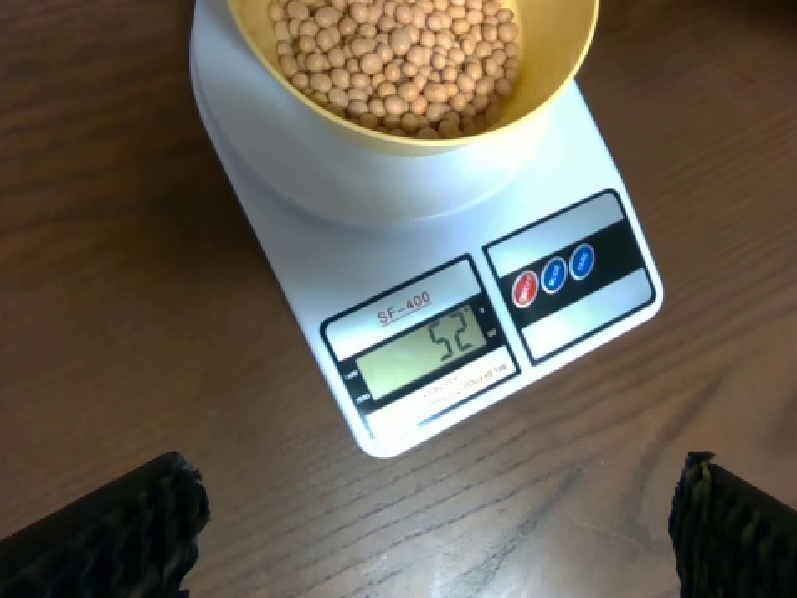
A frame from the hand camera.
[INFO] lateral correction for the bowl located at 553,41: Right.
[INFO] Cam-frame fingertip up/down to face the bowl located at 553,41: Up.
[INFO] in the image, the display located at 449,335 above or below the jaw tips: Above.
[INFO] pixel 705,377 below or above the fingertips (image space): Above.
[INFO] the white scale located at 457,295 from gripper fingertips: 0.14 m.
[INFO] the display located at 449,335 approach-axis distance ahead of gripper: 0.13 m.
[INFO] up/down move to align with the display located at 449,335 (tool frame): Down 0.04 m.
